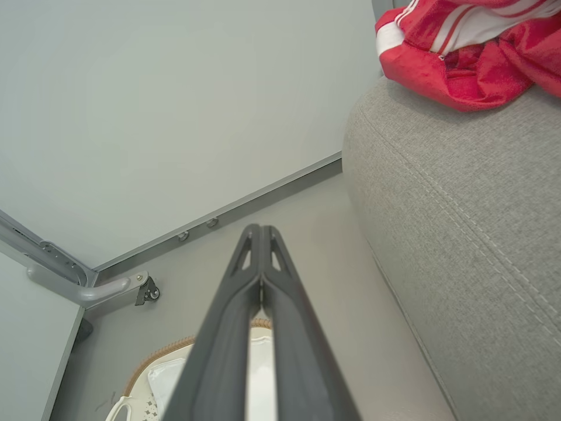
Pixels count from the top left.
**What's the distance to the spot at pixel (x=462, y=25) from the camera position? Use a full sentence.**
The distance between the camera and the spot at pixel (x=462, y=25) comes out to 0.238 m.

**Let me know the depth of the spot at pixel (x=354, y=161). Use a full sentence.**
Relative to the camera, the spot at pixel (x=354, y=161) sits at a depth of 0.360 m.

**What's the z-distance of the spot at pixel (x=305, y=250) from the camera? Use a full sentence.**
From the viewpoint of this photo, the spot at pixel (x=305, y=250) is 0.660 m away.

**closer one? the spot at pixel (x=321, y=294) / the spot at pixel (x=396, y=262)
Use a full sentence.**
Of the spot at pixel (x=321, y=294) and the spot at pixel (x=396, y=262), the one in front from the camera's view is the spot at pixel (x=396, y=262).

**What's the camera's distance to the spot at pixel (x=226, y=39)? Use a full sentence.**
In this image, the depth of the spot at pixel (x=226, y=39) is roughly 0.519 m.

